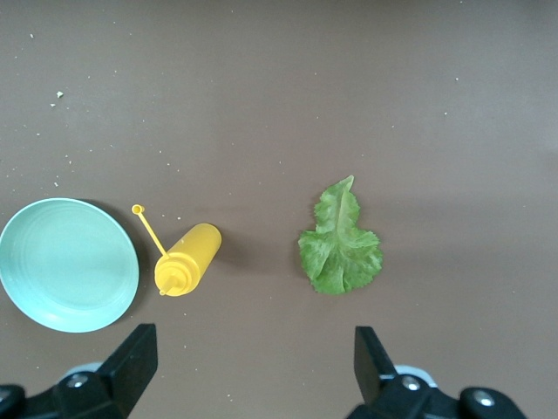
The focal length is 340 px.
Relative to the end effector, the green lettuce leaf falls on the right.
Only counting the approach direction, the mint-green plate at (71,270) is forward of the fingertip plane by 324 millimetres.
Depth-wise, along the approach, the green lettuce leaf lies in front of the fingers by 313 millimetres.
The lateral shift required before the jaws line up with the mint-green plate is 294 millimetres to the left.
Seen from the wrist camera, the yellow squeeze bottle is offset from the fingertips by 89 millimetres to the left.
The forward offset of the yellow squeeze bottle from the gripper's fingertips along the approach axis is 175 millimetres.
